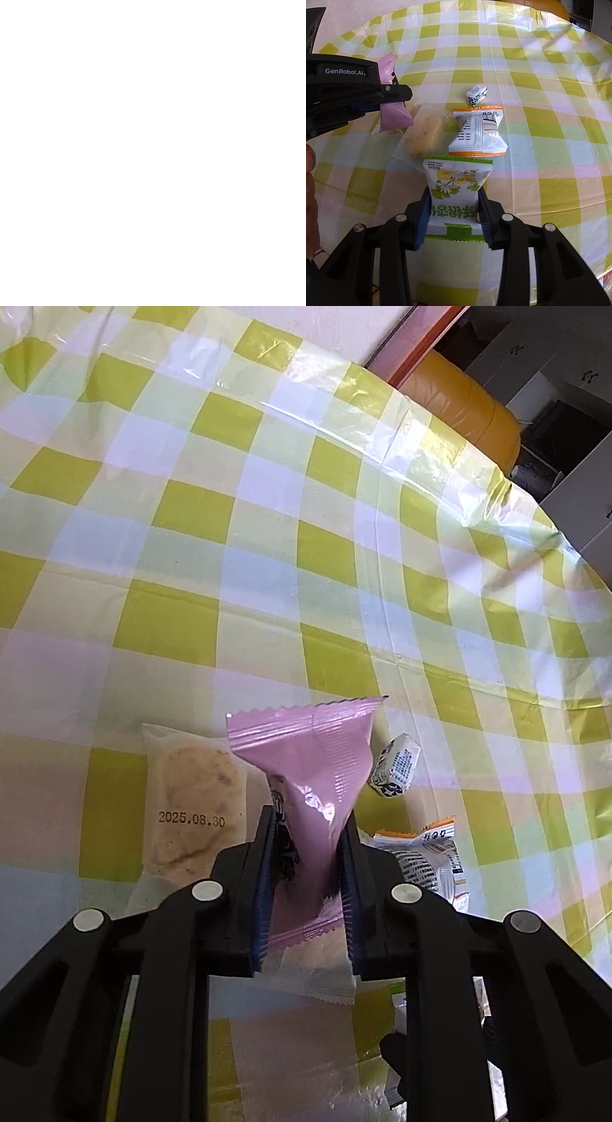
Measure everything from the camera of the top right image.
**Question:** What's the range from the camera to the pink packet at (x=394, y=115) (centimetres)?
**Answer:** 13.2

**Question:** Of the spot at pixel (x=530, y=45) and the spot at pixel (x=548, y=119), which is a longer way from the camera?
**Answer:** spot at pixel (x=530, y=45)

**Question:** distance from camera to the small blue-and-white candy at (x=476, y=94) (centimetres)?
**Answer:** 18.1

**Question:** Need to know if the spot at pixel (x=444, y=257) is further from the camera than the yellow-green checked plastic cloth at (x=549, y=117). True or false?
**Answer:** False

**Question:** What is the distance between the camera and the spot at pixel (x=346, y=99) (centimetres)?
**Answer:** 6.9

